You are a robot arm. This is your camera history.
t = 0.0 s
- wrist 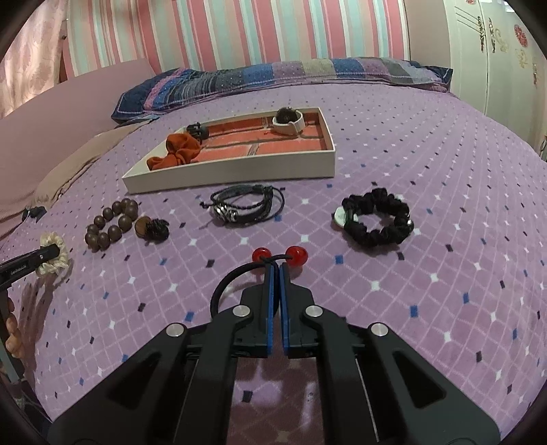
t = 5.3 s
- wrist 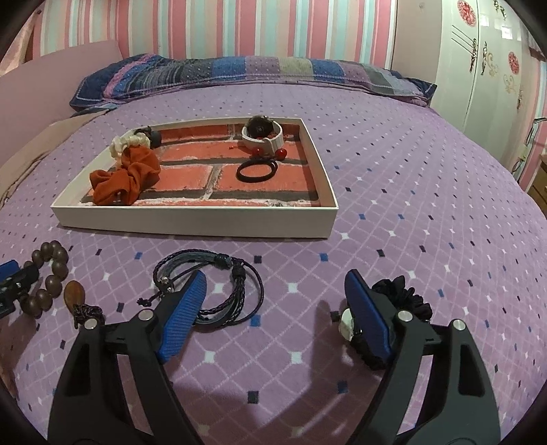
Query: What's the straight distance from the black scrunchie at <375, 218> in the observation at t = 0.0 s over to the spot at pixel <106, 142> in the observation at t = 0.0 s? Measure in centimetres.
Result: 109 cm.
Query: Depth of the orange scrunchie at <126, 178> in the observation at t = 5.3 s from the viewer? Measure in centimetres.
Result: 19 cm.
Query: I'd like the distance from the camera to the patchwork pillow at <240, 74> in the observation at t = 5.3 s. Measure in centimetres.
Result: 82 cm.
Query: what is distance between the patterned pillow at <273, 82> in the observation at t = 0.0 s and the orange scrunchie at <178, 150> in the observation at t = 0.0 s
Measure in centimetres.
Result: 88 cm.
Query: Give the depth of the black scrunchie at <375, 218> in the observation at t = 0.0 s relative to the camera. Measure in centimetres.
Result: 18 cm.
